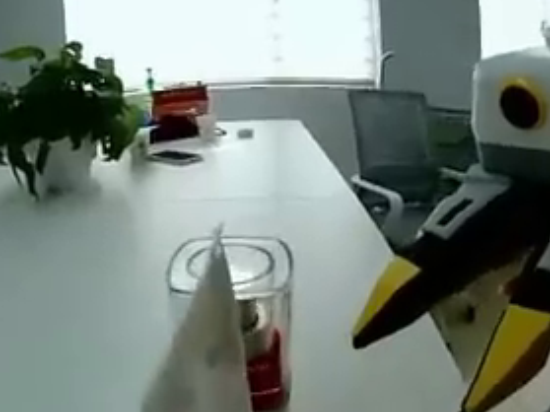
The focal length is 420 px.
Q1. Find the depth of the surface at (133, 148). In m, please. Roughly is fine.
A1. I'd say 1.10 m.

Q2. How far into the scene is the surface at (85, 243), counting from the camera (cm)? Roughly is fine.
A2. It's 55 cm away.

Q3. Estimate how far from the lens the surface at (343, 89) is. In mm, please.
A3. The camera is 2312 mm from the surface at (343, 89).

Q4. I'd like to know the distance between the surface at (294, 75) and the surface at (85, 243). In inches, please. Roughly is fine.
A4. ~78 in

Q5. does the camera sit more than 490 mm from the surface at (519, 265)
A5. No

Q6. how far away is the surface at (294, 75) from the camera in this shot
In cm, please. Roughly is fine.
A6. It's about 231 cm away.

